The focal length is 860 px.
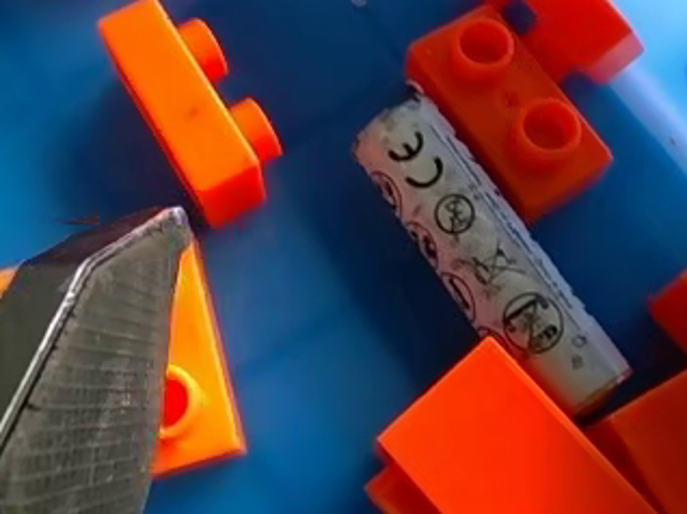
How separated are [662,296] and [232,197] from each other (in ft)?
0.207

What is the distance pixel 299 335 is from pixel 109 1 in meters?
0.067

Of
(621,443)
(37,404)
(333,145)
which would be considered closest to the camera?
(37,404)

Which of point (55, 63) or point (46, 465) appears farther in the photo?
point (55, 63)

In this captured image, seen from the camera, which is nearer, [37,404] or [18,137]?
[37,404]

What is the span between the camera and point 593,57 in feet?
0.412

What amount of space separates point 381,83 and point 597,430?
6.4 cm

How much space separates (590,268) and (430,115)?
0.109 ft

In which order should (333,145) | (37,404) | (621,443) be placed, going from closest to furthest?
1. (37,404)
2. (621,443)
3. (333,145)

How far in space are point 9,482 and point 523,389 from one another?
2.50 inches

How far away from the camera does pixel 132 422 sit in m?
0.084

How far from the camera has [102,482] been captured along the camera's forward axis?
7.6 centimetres

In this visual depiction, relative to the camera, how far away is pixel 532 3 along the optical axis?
130 mm

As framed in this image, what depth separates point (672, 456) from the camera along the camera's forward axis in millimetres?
102

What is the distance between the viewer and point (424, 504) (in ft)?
0.354

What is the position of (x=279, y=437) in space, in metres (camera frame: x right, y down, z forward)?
(-0.009, 0.025, 0.120)

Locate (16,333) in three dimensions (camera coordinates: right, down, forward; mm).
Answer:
(-27, 6, 71)

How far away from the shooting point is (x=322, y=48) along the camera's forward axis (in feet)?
0.459

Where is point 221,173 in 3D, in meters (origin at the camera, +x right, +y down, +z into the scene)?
(-0.017, -0.012, 0.121)

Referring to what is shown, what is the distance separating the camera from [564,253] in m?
0.128

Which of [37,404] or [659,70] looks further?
[659,70]

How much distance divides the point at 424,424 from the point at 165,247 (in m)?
0.038

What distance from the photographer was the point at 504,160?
0.405ft
